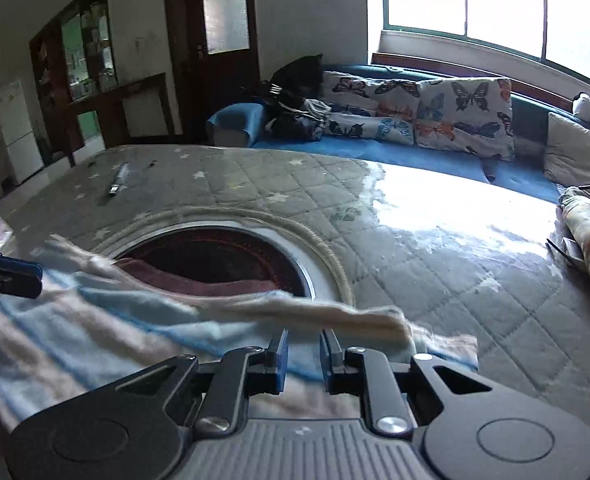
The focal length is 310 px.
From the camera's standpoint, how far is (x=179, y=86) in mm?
2308

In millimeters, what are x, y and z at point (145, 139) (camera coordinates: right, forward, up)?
(-1506, 2736, 1035)

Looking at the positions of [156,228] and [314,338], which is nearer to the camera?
[314,338]

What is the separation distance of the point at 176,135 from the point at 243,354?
2.900 m

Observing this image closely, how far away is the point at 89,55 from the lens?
7.895 feet

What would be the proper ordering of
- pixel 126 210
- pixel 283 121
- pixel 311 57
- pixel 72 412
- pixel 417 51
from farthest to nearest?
pixel 417 51 → pixel 311 57 → pixel 283 121 → pixel 126 210 → pixel 72 412

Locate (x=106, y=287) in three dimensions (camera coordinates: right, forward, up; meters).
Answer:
(-0.169, 0.235, -0.039)

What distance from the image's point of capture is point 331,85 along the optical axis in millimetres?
1661

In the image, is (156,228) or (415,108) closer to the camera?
(156,228)

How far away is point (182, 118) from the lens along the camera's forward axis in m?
2.457

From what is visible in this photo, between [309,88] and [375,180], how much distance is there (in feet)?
5.040

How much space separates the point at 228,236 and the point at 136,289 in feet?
0.385

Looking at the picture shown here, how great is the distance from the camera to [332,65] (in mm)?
1719

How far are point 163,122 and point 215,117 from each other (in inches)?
58.89

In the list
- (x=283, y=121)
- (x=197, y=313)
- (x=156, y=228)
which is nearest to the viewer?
(x=197, y=313)

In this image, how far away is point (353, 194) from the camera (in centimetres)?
37.5

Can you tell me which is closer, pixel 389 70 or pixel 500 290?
pixel 500 290

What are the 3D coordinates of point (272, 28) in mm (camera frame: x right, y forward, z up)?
(-157, 1753, 1471)

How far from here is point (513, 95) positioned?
130.8 centimetres

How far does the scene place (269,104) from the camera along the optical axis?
4.833 ft

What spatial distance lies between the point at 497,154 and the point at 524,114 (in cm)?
36.4

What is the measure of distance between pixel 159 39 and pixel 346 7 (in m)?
1.597

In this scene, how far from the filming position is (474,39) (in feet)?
5.790
